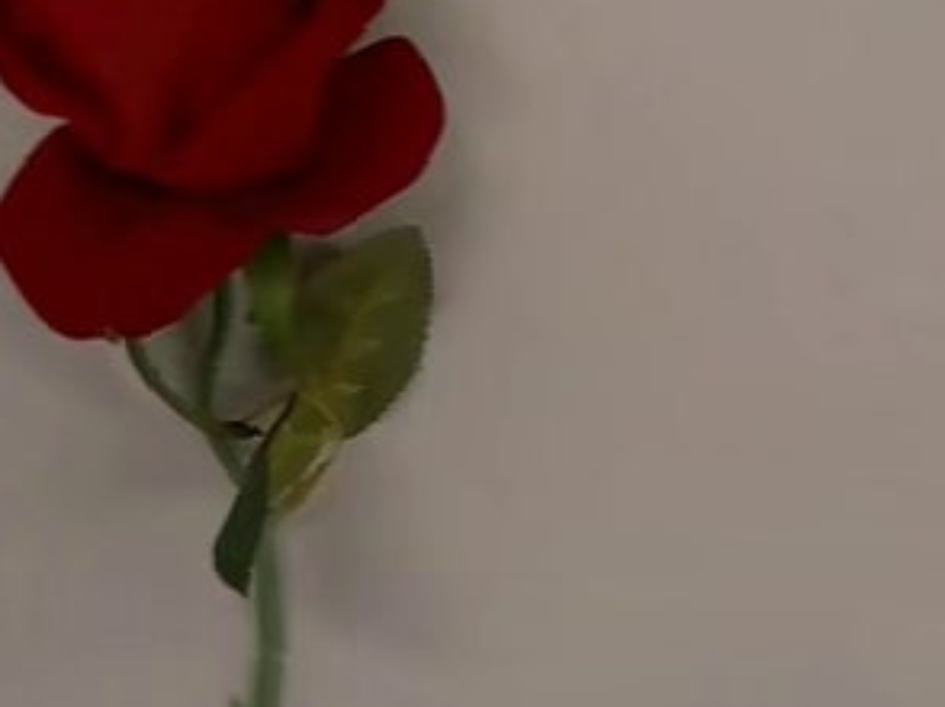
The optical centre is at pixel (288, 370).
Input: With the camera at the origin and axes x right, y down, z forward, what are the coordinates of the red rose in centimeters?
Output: (-1.6, -5.6, 21.0)
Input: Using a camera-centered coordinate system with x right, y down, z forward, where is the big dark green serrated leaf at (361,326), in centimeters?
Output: (1.6, -1.0, 27.4)
